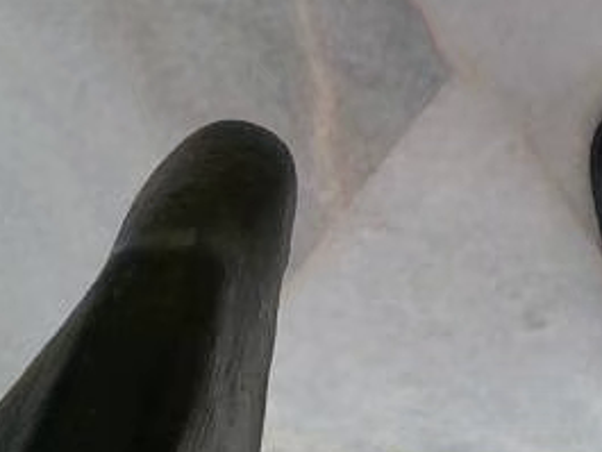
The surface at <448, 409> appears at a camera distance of 57.5cm.
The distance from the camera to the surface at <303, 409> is 58.8cm.
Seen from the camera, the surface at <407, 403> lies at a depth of 57.8cm.
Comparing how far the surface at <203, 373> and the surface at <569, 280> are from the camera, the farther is the surface at <569, 280>.
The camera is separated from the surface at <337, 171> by 56.5cm.
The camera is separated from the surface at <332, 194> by 56.7cm.
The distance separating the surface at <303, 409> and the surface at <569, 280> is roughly 18.2cm.
